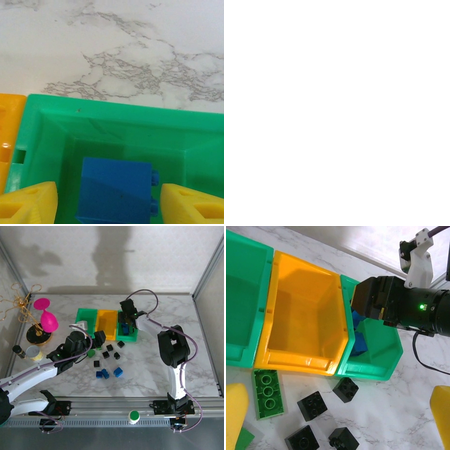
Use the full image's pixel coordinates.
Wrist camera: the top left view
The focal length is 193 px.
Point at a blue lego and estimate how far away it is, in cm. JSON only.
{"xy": [117, 193], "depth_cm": 9.9}
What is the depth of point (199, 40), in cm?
19.7
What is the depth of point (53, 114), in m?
0.11
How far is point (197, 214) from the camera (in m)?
0.06
